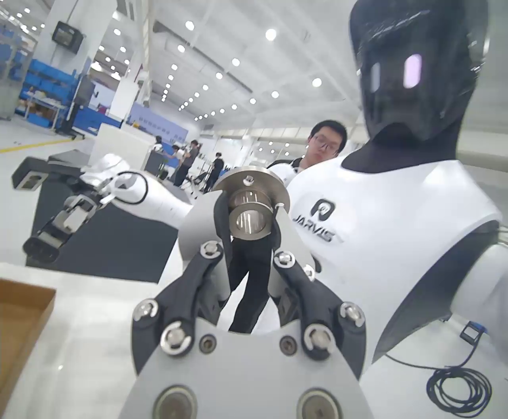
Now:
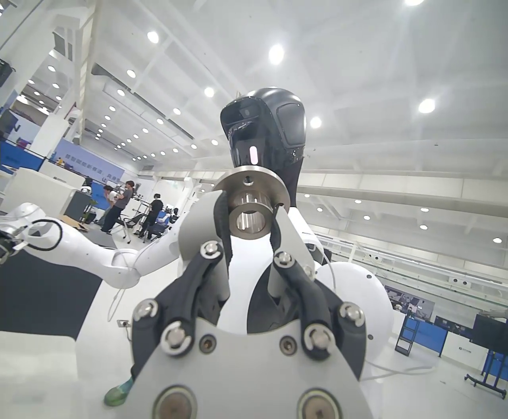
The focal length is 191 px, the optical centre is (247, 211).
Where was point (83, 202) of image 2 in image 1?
[157, 160]
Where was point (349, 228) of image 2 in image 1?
hidden
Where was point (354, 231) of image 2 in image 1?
hidden
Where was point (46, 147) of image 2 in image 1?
[122, 110]
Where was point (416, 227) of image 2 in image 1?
out of view
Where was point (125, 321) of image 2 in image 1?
hidden
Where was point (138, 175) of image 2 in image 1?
[200, 135]
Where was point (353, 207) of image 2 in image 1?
hidden
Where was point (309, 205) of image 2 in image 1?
hidden
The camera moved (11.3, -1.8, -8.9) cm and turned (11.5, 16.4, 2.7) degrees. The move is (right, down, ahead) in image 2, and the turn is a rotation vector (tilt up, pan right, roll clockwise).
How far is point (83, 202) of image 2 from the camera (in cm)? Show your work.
In image 1: (157, 160)
Lens distortion: too large to triangulate
Estimated depth ≈ 273.3 cm
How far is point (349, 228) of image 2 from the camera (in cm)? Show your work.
In image 1: hidden, so can't triangulate
Estimated depth ≈ 801.2 cm
